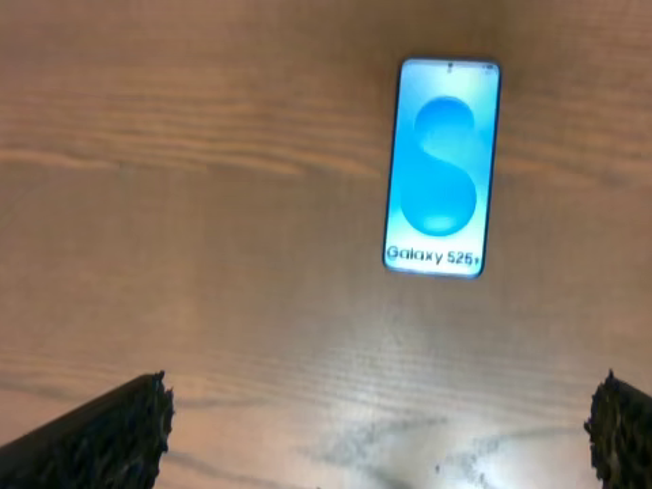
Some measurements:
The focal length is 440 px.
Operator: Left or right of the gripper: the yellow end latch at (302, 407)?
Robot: No yellow end latch in view, so I can't say.
Operator: Locate the phone and estimate the distance from the camera (cm).
Robot: (442, 166), 32.3 centimeters
